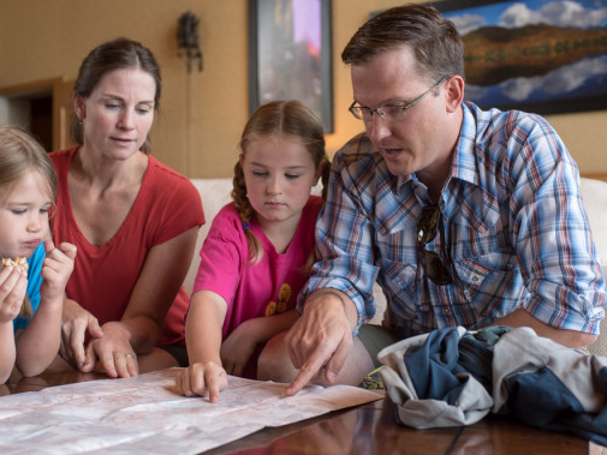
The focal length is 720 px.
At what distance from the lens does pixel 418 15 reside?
4.67 ft

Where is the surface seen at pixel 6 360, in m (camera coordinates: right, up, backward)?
(-0.51, -0.23, -1.21)

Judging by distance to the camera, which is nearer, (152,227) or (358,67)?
(358,67)

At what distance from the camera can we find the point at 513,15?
193 inches

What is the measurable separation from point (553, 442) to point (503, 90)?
14.3 feet

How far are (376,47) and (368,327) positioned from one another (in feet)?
2.15

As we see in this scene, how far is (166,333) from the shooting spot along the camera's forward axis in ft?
6.36

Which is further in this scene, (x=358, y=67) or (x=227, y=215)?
(x=227, y=215)

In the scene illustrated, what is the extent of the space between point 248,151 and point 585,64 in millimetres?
3702

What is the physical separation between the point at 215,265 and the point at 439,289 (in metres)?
0.49

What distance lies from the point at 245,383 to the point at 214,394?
13cm

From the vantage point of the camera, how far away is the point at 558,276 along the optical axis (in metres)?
1.35

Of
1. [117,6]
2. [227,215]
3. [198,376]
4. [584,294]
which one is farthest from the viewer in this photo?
[117,6]

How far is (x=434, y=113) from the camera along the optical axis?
144 cm

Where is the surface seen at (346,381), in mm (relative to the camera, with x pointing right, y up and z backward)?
(89, -320, -1515)

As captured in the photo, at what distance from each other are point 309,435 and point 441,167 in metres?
0.83

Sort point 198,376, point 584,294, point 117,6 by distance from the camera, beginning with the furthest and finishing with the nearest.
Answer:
1. point 117,6
2. point 584,294
3. point 198,376

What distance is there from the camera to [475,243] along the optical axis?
5.01ft

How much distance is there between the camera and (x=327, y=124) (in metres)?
5.70

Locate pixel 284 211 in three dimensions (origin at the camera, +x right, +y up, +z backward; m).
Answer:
(-0.04, 0.03, -1.59)

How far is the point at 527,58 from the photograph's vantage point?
4.86 meters

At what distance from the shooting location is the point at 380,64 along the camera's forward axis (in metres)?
1.39

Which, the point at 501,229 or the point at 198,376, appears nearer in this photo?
the point at 198,376
